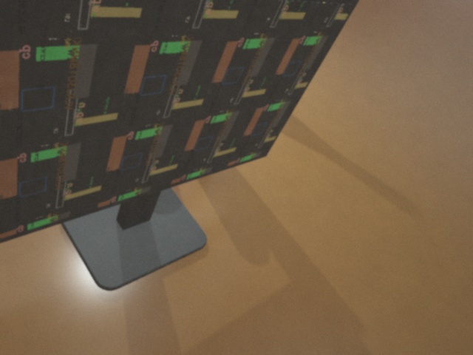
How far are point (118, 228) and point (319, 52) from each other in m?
0.448

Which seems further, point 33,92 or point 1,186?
point 1,186

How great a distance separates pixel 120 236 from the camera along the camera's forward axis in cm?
68.9

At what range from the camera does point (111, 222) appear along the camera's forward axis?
0.701 meters

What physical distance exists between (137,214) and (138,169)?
0.143 metres

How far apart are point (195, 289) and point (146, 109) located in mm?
338

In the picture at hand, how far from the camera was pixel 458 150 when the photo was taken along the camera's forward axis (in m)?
1.474

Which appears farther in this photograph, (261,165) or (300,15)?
(261,165)

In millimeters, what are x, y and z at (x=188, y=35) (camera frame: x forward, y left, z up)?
(441, 52, 156)

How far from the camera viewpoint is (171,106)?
51.4 centimetres

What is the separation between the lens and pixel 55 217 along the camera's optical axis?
0.533 metres

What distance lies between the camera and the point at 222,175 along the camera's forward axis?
90.5 centimetres

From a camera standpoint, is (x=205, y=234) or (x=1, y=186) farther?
(x=205, y=234)

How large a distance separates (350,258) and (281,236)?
16.5cm

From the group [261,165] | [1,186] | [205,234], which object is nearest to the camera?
[1,186]

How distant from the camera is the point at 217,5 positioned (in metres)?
0.435

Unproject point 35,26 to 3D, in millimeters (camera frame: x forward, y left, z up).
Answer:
(328, 164, 122)

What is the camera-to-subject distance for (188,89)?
0.509m

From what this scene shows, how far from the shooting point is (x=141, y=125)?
50.4 cm

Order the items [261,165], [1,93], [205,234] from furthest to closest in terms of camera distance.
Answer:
1. [261,165]
2. [205,234]
3. [1,93]

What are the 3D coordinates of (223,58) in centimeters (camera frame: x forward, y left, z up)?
(50.8, 1.6, 14.9)

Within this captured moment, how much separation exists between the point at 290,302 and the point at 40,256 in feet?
1.422

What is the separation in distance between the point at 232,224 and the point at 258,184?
0.150m
